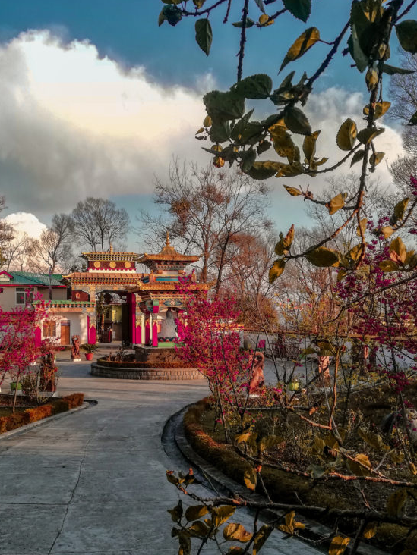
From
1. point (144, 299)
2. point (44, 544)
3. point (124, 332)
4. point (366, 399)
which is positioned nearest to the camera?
point (44, 544)

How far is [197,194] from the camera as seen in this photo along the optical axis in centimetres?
2543

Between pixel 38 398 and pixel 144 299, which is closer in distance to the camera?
pixel 38 398

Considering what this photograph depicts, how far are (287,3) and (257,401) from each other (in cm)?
1061

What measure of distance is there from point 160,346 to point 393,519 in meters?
20.6

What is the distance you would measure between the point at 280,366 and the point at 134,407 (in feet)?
31.8

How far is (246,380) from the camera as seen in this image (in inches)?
377

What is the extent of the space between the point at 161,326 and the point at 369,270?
17.2 meters

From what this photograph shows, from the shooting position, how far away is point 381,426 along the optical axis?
7.88m

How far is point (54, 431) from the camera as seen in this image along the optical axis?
8.58 m

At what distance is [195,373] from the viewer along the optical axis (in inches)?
691

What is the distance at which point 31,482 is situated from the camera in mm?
5536

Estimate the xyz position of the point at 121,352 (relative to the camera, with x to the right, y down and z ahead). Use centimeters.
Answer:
(-400, 343, 2163)

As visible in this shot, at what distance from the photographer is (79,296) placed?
2827 cm

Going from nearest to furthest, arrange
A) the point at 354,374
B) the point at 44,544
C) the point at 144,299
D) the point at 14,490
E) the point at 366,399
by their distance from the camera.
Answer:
1. the point at 44,544
2. the point at 14,490
3. the point at 354,374
4. the point at 366,399
5. the point at 144,299

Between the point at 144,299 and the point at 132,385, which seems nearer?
the point at 132,385

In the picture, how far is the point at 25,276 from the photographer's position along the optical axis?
29.1m

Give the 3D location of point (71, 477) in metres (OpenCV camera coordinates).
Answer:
(-1.72, 2.50, 5.80)

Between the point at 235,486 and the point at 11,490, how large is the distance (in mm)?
2569

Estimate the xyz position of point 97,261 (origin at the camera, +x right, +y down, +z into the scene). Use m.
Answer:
(-6.58, -0.90, 28.14)

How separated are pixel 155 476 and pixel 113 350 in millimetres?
22222

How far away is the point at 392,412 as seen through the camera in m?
7.66

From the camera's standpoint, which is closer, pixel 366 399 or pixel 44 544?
pixel 44 544
